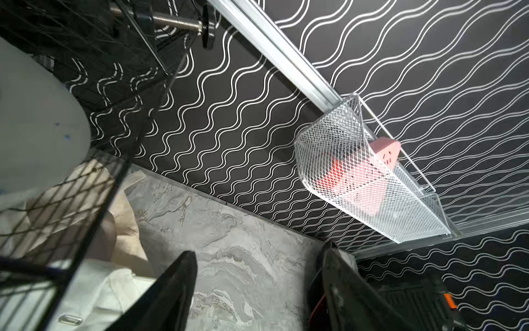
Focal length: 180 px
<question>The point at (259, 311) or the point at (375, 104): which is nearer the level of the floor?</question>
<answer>The point at (259, 311)</answer>
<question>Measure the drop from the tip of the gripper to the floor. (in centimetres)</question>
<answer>36.2 cm</answer>
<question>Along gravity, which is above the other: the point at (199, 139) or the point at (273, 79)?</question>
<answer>The point at (273, 79)</answer>
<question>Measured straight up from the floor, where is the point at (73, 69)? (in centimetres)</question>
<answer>14.6 cm</answer>
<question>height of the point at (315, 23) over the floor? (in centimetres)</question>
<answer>43.0 cm</answer>
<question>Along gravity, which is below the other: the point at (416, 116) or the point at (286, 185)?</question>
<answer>The point at (286, 185)</answer>
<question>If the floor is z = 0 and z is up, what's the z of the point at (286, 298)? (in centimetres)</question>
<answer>0.0 cm</answer>
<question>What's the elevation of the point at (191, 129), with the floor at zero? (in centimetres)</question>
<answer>15.1 cm</answer>
